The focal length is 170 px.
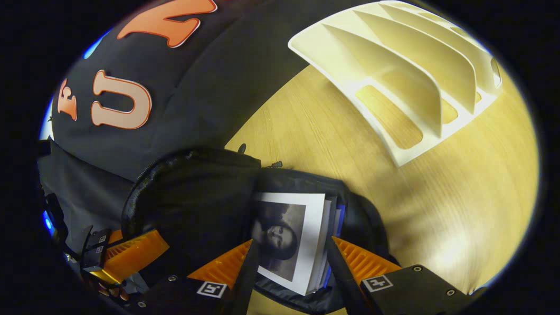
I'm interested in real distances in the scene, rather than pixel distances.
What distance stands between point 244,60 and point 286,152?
0.333 metres

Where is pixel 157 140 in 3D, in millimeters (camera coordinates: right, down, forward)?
(-512, -96, 573)

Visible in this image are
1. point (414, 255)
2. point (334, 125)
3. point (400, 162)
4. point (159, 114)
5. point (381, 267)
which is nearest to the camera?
point (381, 267)

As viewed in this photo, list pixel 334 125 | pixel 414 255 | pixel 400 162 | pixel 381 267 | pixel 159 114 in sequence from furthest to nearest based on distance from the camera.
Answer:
pixel 159 114, pixel 334 125, pixel 400 162, pixel 414 255, pixel 381 267

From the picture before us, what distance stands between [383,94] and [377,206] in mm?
220

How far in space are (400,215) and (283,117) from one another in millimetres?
390

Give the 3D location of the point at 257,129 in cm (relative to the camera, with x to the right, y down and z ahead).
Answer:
(-7.3, -10.8, 55.2)

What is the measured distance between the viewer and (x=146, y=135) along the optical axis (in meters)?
0.525

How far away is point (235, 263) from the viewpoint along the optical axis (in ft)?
0.295

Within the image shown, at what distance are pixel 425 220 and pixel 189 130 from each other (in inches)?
28.91

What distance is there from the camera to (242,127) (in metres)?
0.662

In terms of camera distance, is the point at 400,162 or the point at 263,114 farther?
the point at 263,114

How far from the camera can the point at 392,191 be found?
18.8 centimetres

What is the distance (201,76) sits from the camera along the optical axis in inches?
16.37

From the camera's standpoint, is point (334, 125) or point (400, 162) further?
point (334, 125)

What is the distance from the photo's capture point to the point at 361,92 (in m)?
0.283

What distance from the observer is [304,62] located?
460 millimetres

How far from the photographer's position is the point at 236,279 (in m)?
0.069

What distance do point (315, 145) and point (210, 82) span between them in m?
0.391

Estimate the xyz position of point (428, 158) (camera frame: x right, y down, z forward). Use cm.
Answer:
(19.6, -0.6, 16.1)

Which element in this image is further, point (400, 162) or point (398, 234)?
point (400, 162)

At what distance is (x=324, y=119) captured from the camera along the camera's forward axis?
34.0 centimetres

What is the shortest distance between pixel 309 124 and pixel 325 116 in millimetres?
46
